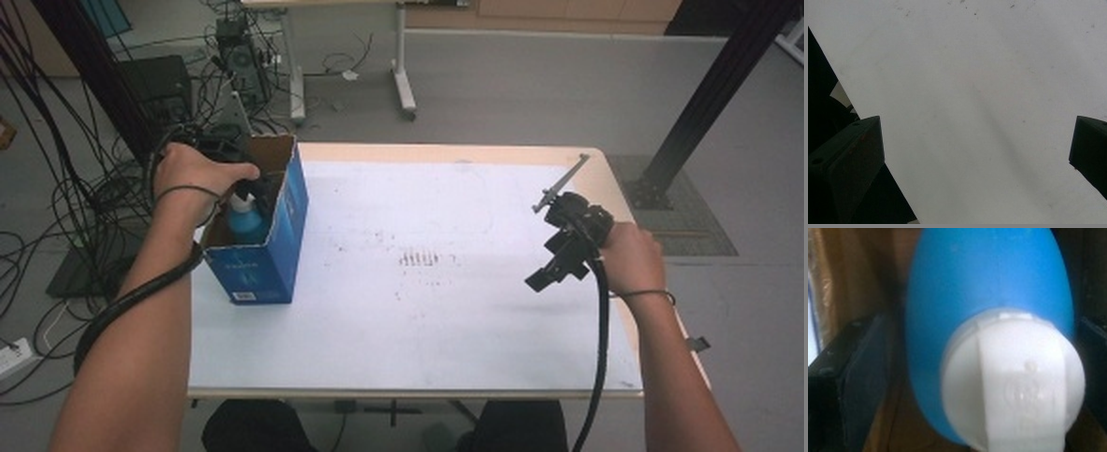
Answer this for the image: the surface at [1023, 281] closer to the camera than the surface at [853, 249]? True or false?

true

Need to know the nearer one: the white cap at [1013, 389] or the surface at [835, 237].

white cap at [1013, 389]

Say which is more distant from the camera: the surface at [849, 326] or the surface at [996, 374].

surface at [849, 326]

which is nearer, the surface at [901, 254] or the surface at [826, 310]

surface at [826, 310]

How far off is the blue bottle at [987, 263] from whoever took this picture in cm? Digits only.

8.0

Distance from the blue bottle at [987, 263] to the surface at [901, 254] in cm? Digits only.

18.5

